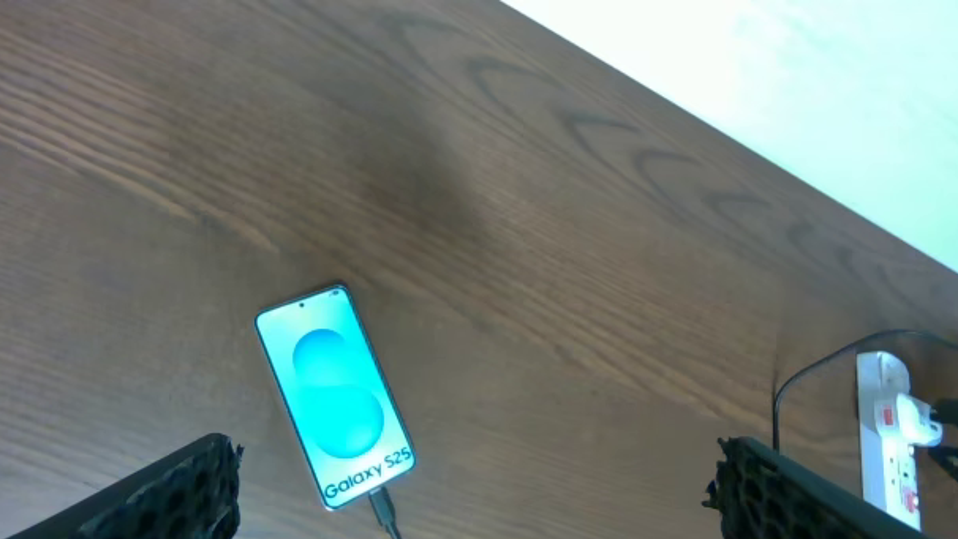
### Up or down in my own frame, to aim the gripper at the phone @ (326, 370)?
The gripper should go down.

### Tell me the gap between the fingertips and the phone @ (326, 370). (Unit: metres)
Close to 0.29m.

